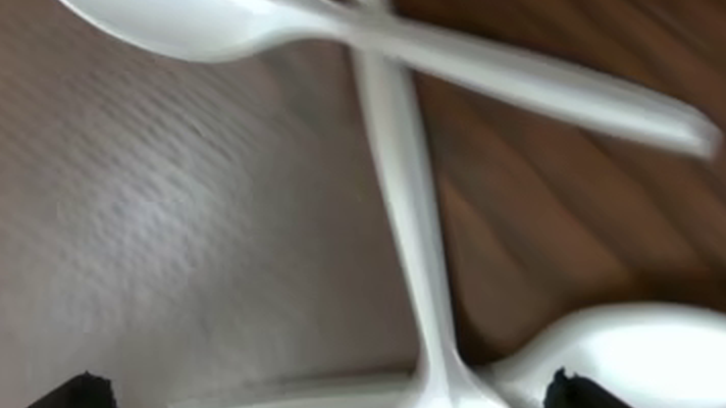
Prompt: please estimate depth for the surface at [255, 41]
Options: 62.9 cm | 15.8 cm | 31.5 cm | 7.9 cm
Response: 15.8 cm

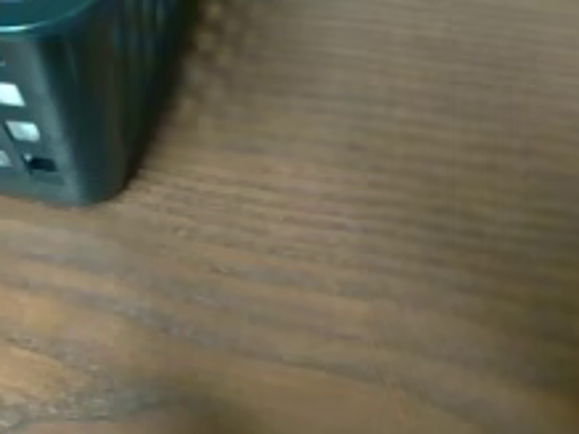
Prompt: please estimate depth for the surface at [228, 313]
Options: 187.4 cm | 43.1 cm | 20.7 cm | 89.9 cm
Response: 20.7 cm

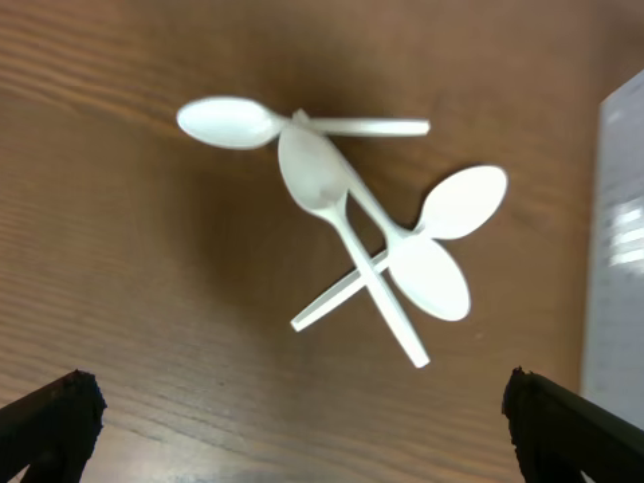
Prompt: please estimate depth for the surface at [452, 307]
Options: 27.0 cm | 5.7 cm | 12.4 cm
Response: 27.0 cm

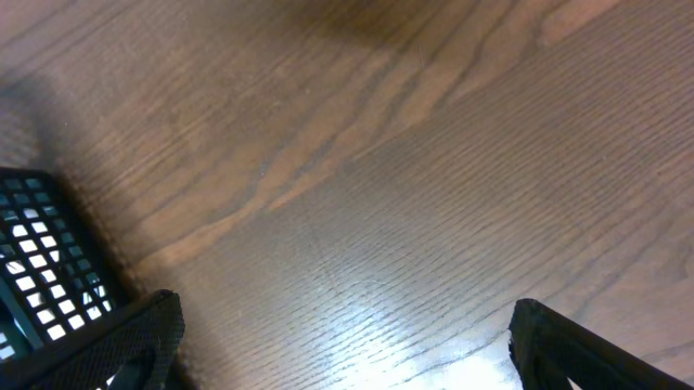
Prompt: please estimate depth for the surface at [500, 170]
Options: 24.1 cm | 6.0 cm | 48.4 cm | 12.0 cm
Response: 24.1 cm

